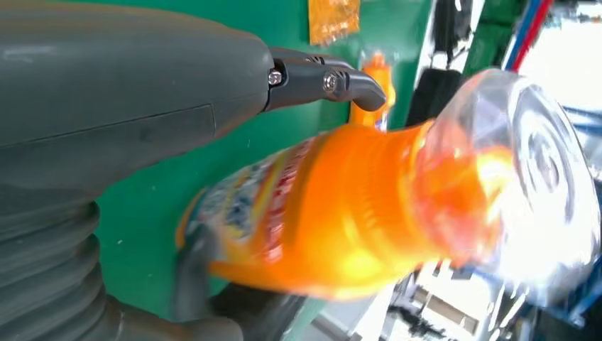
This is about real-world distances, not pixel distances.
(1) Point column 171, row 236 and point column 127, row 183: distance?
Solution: Roughly 9.4cm.
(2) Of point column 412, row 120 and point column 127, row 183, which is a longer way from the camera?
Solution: I'd go with point column 412, row 120.
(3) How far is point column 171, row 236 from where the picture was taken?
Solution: The depth is 35.2cm.
